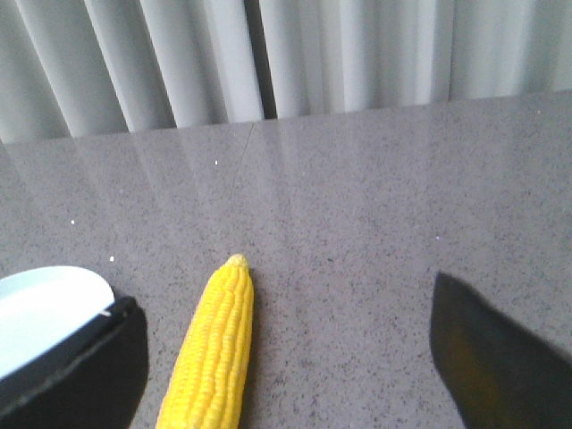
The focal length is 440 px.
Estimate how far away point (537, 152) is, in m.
0.536
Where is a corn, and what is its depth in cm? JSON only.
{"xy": [203, 398], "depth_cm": 27.0}
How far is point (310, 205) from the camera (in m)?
0.509
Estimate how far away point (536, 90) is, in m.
0.700
